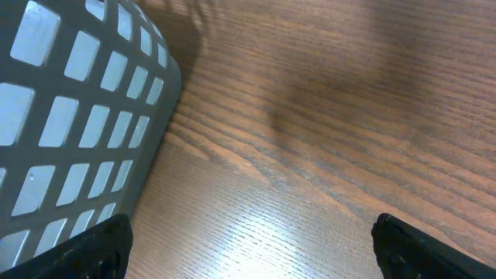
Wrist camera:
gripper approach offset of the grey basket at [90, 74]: 59 millimeters
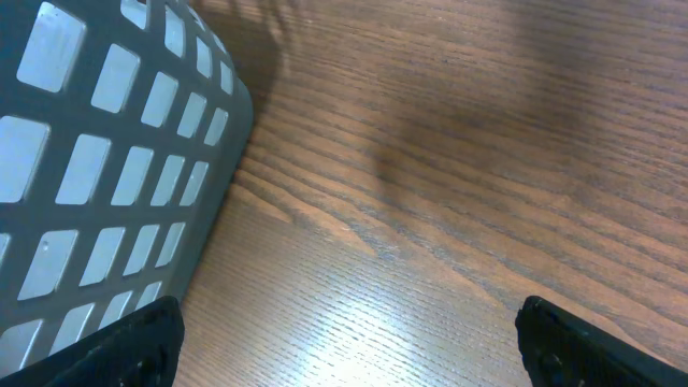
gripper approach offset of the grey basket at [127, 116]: 53 millimeters
